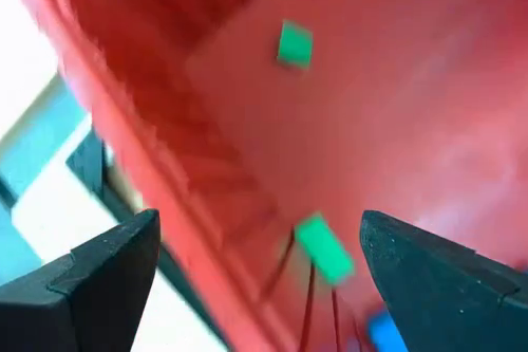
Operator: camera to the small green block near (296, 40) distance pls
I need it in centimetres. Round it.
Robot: 36 cm
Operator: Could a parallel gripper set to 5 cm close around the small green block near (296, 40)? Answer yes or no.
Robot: Yes
